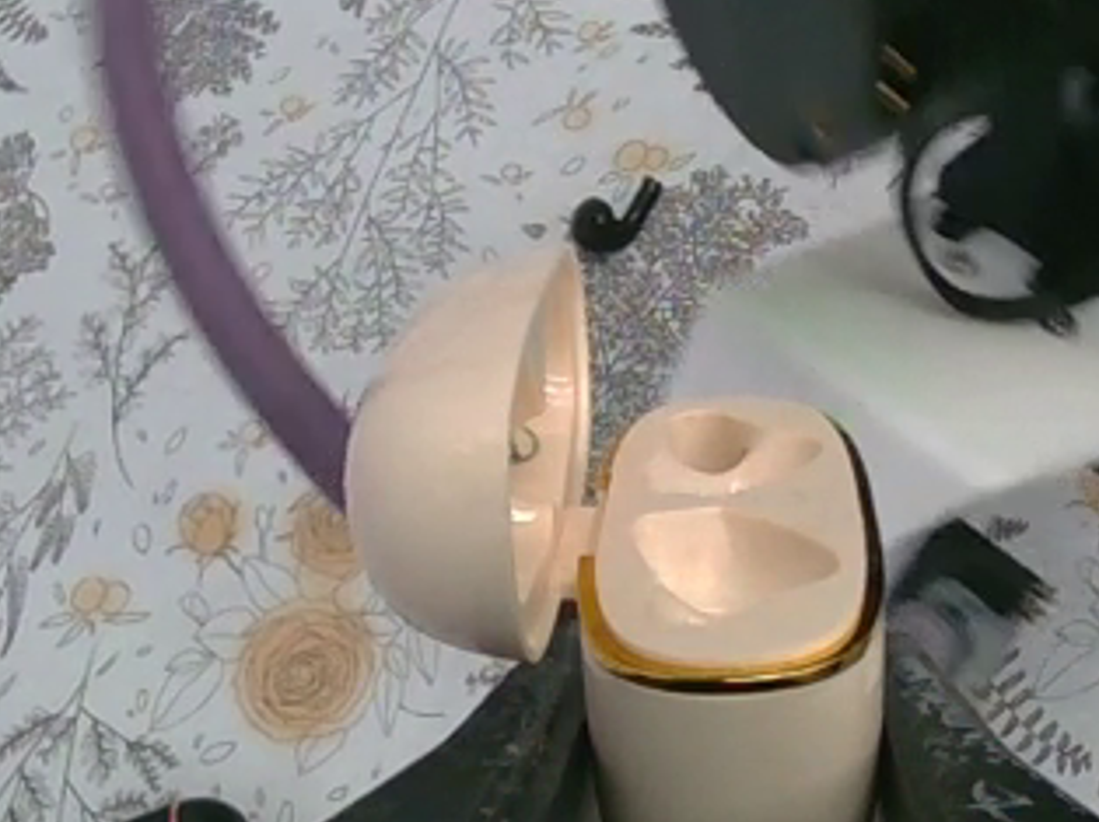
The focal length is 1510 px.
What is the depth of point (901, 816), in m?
0.11
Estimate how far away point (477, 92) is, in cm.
47.7
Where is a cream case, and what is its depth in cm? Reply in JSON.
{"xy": [712, 564], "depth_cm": 11.3}
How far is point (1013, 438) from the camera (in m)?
0.21
